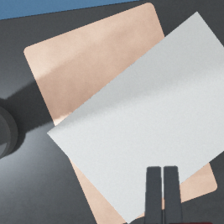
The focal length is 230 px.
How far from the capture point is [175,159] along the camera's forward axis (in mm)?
262

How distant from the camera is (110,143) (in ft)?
0.898

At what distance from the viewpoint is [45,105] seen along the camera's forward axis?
380mm

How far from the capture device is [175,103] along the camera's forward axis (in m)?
0.250

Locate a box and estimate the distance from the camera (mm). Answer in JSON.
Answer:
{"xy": [161, 116], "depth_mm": 256}

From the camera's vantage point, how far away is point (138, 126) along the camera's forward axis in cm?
26.3

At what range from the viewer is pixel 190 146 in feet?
0.840

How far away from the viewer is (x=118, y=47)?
341 millimetres
